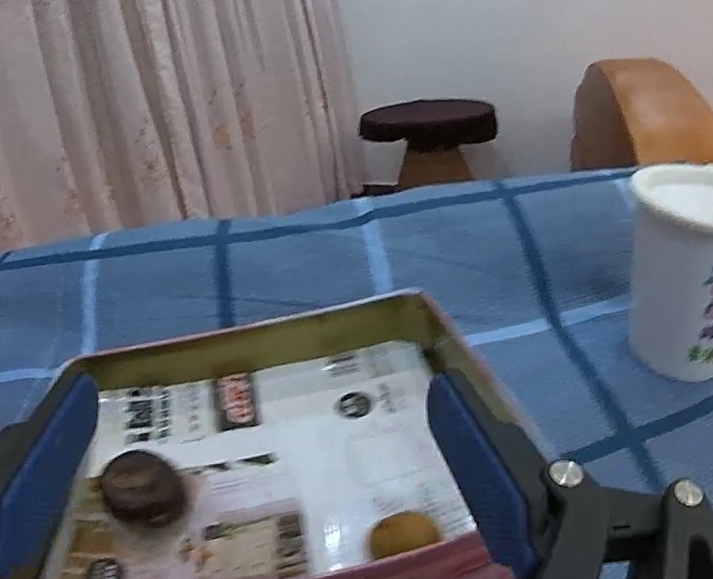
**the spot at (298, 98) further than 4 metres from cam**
no

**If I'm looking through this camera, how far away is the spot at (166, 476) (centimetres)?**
18.3 centimetres

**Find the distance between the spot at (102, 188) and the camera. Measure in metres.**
1.205 metres

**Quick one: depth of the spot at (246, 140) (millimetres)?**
1745 millimetres

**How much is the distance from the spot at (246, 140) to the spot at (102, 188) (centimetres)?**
68.3 centimetres

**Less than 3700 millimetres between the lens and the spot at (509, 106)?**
yes

